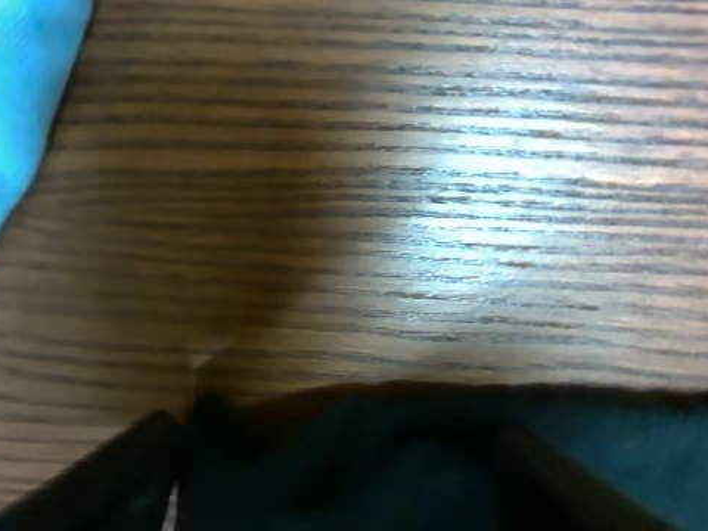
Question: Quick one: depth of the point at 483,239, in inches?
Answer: That's 4 in.

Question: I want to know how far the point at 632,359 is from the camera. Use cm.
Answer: Somewhere near 10 cm.

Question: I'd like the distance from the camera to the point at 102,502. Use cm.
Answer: 6 cm, roughly.

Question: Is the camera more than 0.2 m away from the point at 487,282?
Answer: no

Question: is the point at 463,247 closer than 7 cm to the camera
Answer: no

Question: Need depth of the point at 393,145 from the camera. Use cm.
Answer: Approximately 9 cm.

